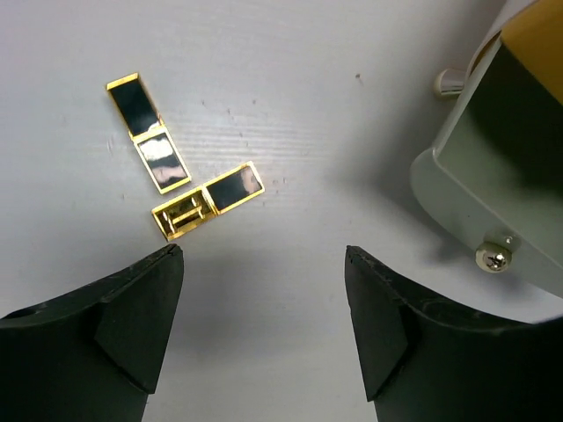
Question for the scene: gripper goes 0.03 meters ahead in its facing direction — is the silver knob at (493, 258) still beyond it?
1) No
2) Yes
2
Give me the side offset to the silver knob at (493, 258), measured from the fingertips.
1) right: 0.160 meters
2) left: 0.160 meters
1
